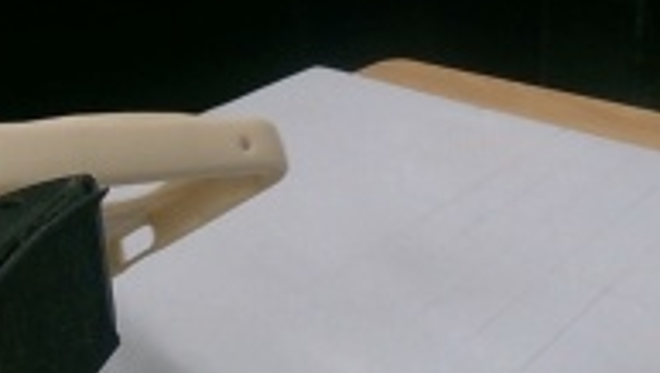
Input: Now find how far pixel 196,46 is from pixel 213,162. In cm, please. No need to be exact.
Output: 131 cm
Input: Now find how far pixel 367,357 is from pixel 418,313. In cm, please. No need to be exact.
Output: 4 cm
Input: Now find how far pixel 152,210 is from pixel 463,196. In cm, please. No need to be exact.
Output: 29 cm
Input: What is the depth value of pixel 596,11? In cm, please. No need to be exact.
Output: 157 cm
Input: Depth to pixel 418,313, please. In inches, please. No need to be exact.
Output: 14 in
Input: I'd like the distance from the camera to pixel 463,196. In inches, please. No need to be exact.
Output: 18 in
